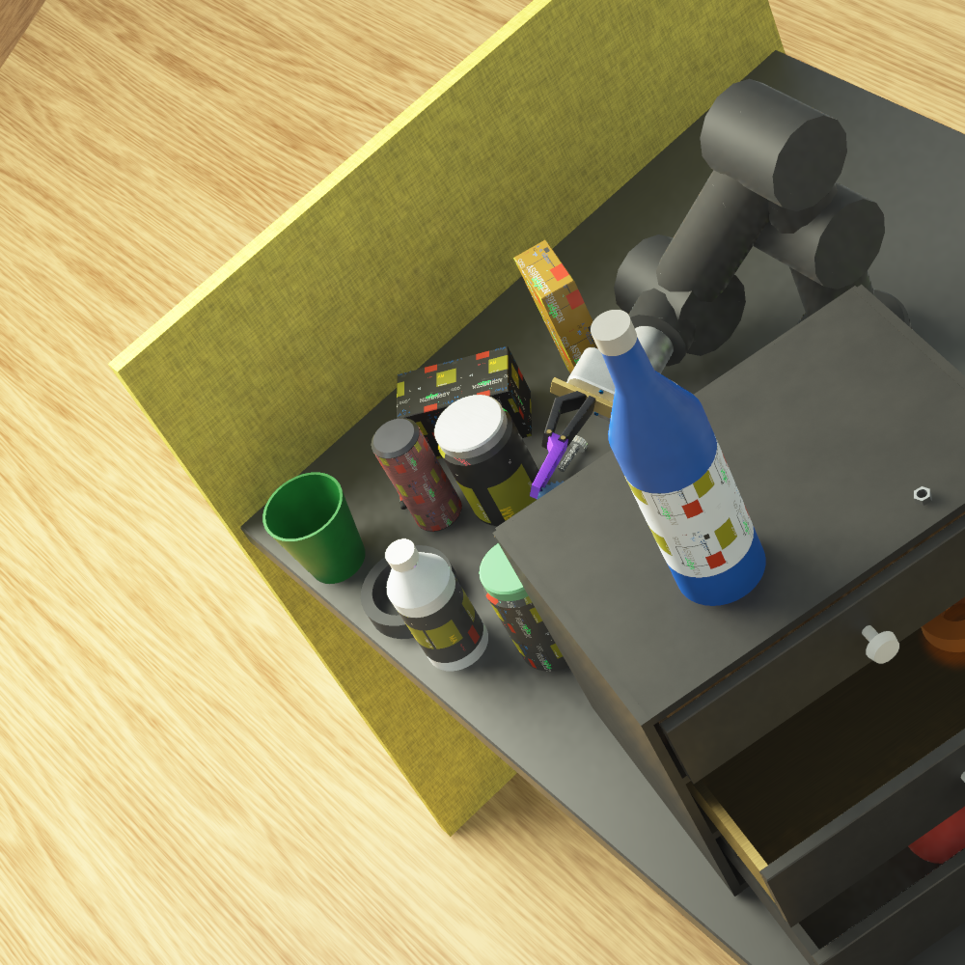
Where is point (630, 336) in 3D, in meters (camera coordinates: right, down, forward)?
(0.107, -0.105, 1.568)

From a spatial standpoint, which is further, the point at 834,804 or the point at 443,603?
the point at 443,603

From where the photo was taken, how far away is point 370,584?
2.269 m

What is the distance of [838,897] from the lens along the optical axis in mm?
1870

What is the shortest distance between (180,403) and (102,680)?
1.122 m

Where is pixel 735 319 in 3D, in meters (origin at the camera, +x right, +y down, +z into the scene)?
(0.262, -0.168, 2.255)

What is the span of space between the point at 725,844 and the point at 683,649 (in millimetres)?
227

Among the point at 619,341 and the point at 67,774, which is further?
the point at 67,774

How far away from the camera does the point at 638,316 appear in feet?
7.235

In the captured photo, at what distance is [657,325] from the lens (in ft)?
7.228

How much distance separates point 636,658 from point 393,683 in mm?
977

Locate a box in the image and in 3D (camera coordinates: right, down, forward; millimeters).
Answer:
(557, 301), at (76, -185, 2225)

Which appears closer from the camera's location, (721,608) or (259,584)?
(721,608)

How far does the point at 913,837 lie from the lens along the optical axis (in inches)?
69.70

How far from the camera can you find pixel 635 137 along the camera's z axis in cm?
253.1

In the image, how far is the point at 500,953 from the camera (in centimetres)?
277.2

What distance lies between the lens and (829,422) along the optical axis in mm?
1842

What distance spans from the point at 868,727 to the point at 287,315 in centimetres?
81.4
